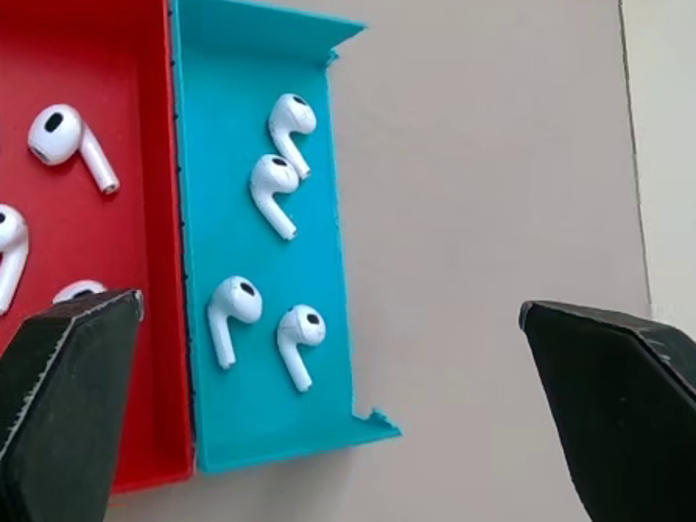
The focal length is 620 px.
[request] Point (200, 178) vs point (327, 97): is the first one nearer the camera? (Y/N)
[reply] Y.
[request] hey which is further back, the blue tray at (256, 234) or point (78, 98)
[reply] The blue tray at (256, 234) is further away.
[request] Relative to the camera, is point (19, 161) farther off than point (586, 430)? (Y/N)
[reply] Y.
[request] Where along the depth axis is point (109, 141), counting from the camera? No need to be exact.
[reply] It's 8 inches away.
[request] Tell me the distance between the camera and point (366, 309). No need to be exact.
[reply] Approximately 10 inches.
[request] Please estimate how far point (200, 178) lies from the blue tray at (256, 234). No need to be exact.
[reply] ~1 inch
